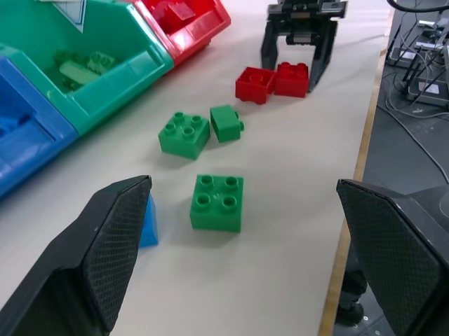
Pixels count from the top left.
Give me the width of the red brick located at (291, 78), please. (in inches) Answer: 1.2
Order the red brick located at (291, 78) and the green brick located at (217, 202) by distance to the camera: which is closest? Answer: green brick
